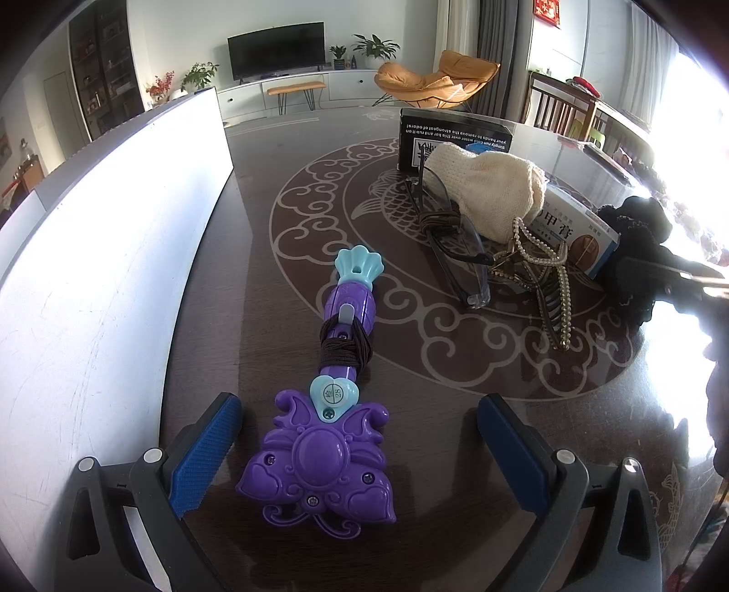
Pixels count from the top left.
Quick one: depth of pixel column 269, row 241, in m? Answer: Along the camera's viewing axis, pixel column 269, row 241 is 0.182 m out.
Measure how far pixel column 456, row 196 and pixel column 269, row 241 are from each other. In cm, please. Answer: The real-world distance between pixel column 456, row 196 and pixel column 269, row 241 is approximately 13.4 cm.
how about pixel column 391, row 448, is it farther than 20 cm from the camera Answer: no
